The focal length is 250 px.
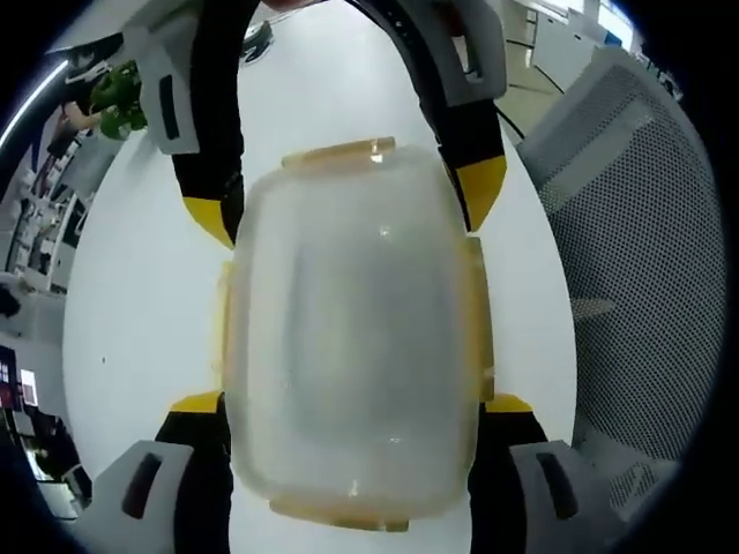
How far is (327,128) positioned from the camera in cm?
22.2

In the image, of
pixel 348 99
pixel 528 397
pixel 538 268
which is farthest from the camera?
pixel 348 99

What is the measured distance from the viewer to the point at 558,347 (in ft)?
0.42

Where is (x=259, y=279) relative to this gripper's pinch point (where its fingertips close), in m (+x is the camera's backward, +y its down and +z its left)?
(-0.026, -0.051, 0.066)

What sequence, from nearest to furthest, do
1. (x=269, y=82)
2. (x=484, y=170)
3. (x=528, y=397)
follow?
1. (x=484, y=170)
2. (x=528, y=397)
3. (x=269, y=82)

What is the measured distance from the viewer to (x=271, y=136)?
238 millimetres

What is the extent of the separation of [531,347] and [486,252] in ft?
0.25

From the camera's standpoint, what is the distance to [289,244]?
0.499ft

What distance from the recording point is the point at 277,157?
0.22 m

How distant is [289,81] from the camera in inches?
11.11

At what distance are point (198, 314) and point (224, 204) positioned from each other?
15.0 centimetres

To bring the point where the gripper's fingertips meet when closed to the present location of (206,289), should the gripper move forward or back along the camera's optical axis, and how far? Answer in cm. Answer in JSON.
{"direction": "forward", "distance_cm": 7.0}

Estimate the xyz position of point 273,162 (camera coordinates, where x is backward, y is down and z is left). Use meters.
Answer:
(-0.222, -0.122, 0.094)

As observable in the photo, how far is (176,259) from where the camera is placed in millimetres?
217

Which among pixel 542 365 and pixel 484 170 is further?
pixel 542 365

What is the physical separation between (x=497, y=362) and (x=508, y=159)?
173 mm

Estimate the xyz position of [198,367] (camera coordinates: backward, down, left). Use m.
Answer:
(-0.175, 0.079, 0.150)

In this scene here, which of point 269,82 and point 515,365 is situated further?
point 269,82

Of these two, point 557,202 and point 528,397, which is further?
point 557,202

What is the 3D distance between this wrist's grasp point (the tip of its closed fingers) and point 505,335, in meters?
0.10

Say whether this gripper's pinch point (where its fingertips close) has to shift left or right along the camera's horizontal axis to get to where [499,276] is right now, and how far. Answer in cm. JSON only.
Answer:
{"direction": "right", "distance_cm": 9.6}

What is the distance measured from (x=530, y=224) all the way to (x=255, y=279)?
206 millimetres

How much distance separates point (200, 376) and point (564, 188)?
36.9 cm

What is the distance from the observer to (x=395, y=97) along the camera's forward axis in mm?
221

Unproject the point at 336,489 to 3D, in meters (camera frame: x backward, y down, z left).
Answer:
(-0.117, 0.139, 0.018)

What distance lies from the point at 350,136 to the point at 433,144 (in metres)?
0.08

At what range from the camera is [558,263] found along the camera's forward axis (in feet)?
0.47
